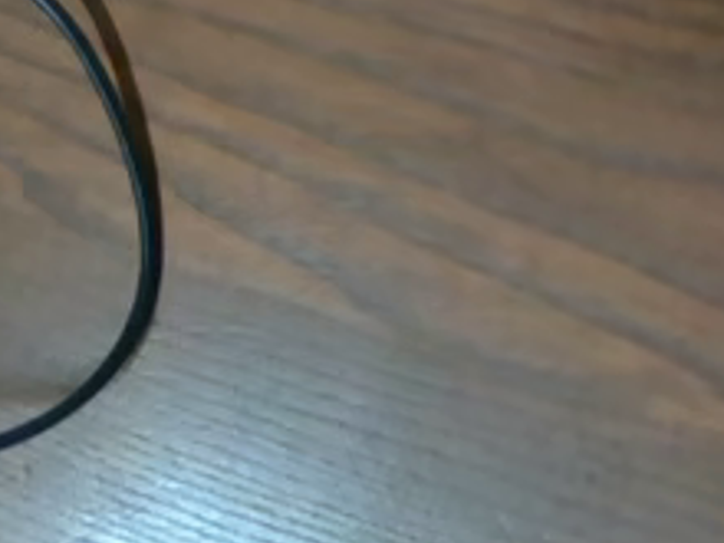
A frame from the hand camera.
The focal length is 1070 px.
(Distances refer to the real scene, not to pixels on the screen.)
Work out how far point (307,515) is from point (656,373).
Roughly 89 mm
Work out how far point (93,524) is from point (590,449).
Roughly 131 mm
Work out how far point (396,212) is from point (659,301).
Roughly 62 mm
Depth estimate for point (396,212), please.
Roughly 271 mm
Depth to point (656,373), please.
Roughly 263 mm
